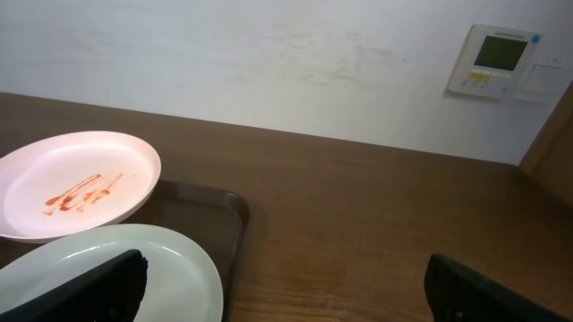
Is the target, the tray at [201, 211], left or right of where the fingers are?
My answer: left.
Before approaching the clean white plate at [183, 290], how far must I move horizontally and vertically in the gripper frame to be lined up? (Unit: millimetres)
It's 92 millimetres to the left and 147 millimetres down in the gripper's frame.
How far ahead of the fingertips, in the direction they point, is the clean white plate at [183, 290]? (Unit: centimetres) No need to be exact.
Around 12 centimetres to go.
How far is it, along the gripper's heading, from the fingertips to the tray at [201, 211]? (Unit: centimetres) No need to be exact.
Something like 23 centimetres.
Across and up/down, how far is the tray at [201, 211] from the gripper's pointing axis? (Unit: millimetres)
In the tool frame, pointing the fingers straight at the tray at [201, 211] calls for a shift of 105 millimetres to the left and 141 millimetres down.
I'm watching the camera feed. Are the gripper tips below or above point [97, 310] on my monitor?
In the photo, the gripper tips are above point [97, 310].
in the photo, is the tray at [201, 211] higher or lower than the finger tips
The tray at [201, 211] is higher in the photo.
